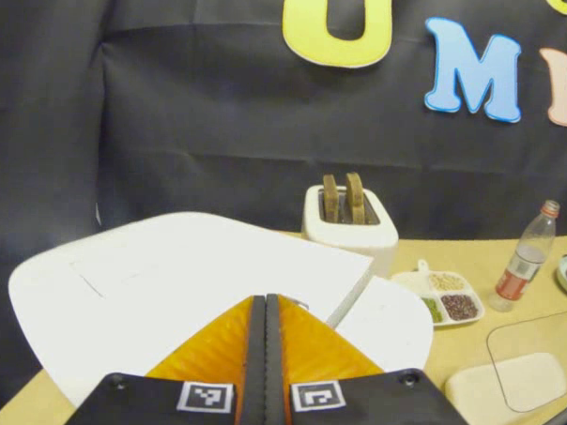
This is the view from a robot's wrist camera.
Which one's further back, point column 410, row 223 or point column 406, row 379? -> point column 410, row 223
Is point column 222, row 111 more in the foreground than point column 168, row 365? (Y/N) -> N
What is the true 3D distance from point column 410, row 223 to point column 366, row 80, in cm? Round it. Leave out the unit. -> 44
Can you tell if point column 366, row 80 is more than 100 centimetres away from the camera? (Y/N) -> N
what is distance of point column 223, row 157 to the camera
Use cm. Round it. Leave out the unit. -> 73
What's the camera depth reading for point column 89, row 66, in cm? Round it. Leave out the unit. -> 61
